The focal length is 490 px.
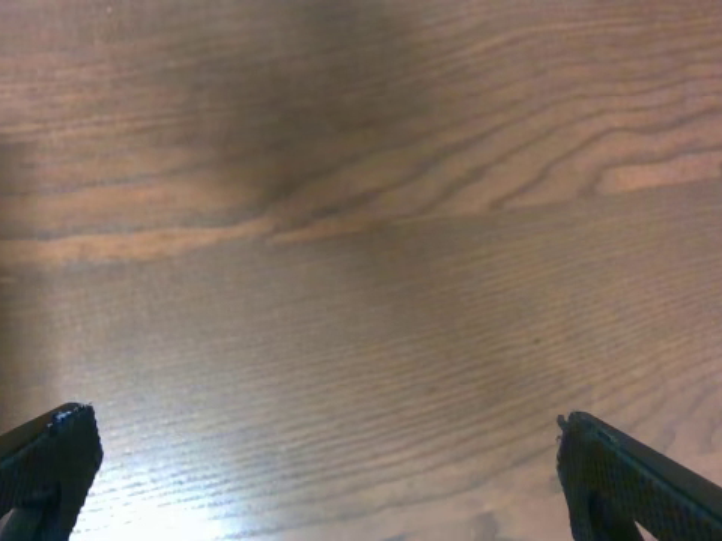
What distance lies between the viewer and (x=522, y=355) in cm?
31.8

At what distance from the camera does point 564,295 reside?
329 millimetres

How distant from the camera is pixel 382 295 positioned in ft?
0.985

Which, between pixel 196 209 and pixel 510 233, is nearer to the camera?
pixel 196 209

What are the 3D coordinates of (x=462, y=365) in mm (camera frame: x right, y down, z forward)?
(62, 59, 308)

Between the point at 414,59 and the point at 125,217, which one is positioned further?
the point at 414,59

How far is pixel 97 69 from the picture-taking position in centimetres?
27.4

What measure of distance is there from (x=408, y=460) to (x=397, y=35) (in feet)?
0.882

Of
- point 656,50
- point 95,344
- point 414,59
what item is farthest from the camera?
point 656,50

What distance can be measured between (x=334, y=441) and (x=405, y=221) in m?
0.139

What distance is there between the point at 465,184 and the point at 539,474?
0.188m

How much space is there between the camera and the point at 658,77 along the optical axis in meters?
0.365

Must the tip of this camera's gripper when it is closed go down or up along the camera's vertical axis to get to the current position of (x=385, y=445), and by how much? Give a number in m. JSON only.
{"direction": "down", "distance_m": 0.069}

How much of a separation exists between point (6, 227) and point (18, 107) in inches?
2.75

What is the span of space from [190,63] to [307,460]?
246 mm

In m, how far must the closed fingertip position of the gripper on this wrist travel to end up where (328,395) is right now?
0.196

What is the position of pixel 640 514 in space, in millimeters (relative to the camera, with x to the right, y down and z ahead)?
(41, 36, 75)

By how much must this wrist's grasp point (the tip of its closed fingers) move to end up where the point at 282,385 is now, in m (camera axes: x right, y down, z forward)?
(-0.038, 0.032, 0.186)

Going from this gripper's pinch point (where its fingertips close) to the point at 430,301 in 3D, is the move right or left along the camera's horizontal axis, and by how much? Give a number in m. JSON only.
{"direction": "right", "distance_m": 0.050}

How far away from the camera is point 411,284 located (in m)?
0.305

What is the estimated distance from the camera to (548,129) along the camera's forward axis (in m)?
0.340

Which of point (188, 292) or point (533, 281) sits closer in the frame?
point (188, 292)

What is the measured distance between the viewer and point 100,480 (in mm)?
252

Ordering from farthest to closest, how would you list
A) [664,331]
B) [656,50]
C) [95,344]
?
[656,50]
[664,331]
[95,344]

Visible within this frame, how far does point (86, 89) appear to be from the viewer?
27.1 centimetres

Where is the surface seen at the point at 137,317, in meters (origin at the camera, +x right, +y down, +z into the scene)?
(-0.126, 0.027, 0.265)

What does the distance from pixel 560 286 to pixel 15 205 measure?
334mm
